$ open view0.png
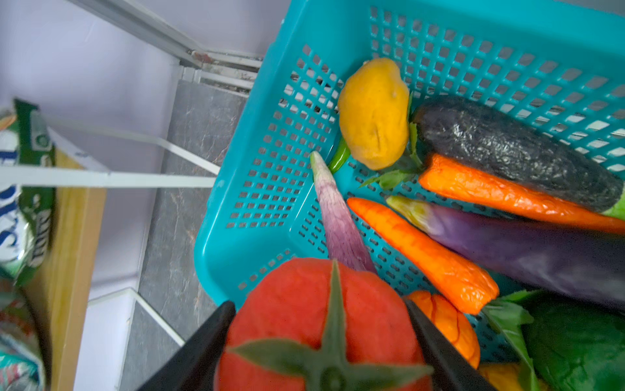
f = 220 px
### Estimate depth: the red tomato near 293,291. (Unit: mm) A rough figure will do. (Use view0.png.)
74

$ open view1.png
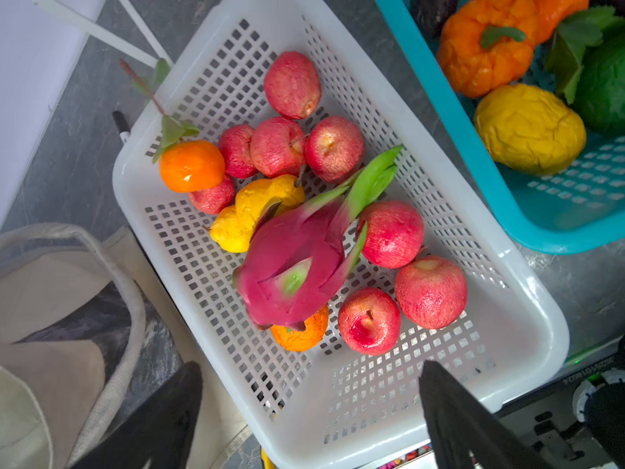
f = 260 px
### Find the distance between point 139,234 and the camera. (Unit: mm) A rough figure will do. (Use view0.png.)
417

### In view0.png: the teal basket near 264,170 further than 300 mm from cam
Nope

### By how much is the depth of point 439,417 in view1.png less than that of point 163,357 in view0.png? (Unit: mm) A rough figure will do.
313

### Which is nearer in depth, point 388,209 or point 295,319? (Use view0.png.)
point 295,319

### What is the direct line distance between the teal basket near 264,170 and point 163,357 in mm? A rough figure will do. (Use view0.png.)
426

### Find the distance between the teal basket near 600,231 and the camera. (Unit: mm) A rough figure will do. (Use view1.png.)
153

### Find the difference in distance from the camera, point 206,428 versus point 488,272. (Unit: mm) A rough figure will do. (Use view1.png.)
139

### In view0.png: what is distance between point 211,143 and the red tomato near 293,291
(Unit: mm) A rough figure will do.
322

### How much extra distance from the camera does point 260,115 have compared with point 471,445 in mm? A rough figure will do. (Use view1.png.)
235

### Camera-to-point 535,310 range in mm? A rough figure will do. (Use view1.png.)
169

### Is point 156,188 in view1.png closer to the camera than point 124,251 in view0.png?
Yep

